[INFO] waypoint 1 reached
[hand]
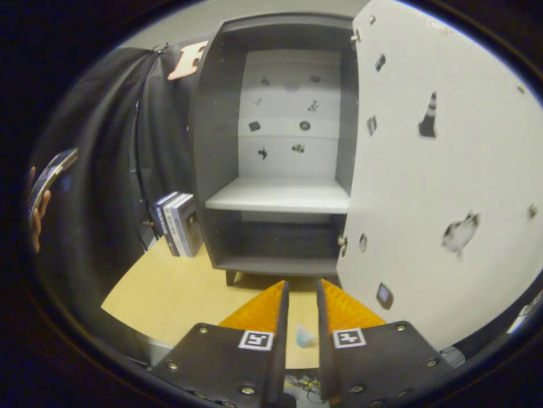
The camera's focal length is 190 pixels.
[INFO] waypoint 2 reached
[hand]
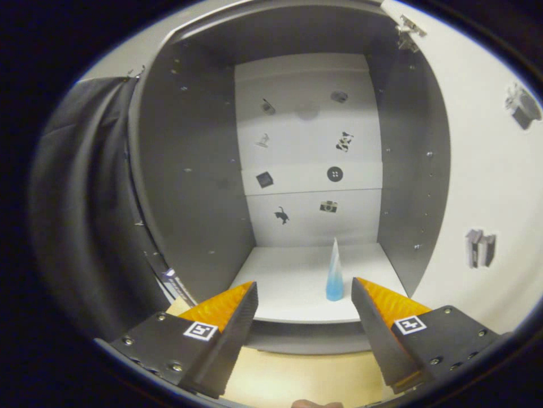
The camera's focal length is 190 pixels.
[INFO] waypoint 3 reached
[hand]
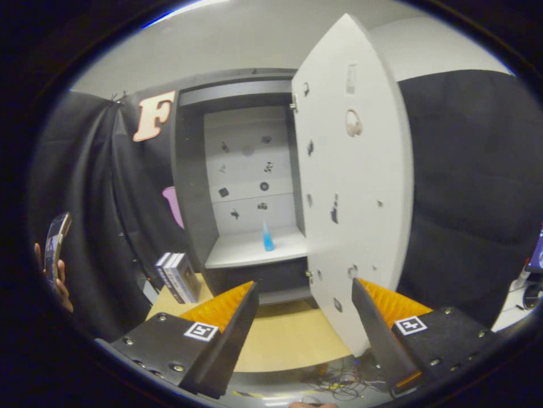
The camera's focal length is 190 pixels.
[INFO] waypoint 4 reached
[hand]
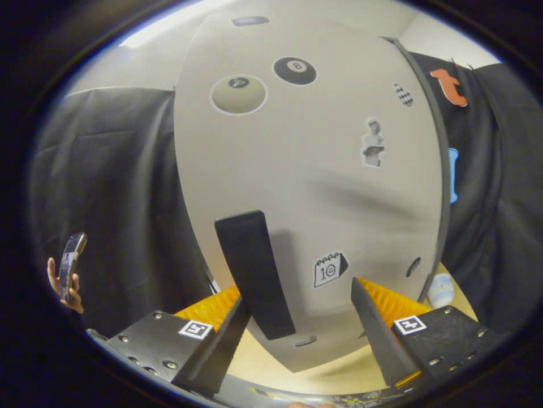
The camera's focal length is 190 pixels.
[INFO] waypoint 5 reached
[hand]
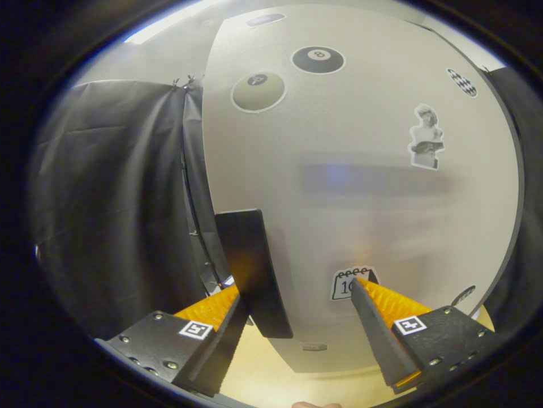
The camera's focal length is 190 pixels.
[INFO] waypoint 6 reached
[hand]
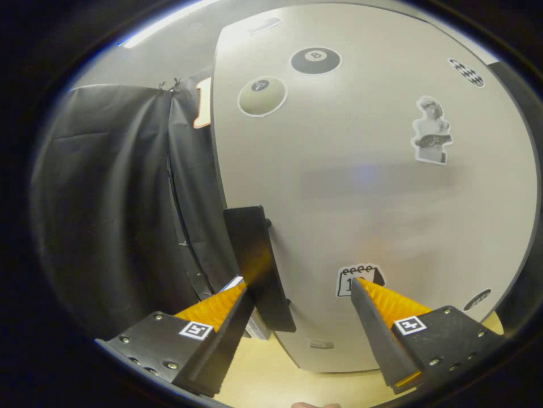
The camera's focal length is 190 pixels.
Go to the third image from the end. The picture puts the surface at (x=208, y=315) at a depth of 89 millimeters.
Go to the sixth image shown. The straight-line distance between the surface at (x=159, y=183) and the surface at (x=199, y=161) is 213 millimeters.
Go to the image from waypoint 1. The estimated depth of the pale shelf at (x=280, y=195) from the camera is 473 millimeters.
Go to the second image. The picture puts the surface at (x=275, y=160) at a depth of 441 millimeters.
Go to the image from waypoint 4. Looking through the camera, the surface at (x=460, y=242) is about 592 millimeters away.
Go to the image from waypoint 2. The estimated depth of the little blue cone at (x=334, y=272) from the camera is 270 millimeters.
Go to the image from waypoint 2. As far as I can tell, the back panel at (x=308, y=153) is 419 millimeters from the camera.
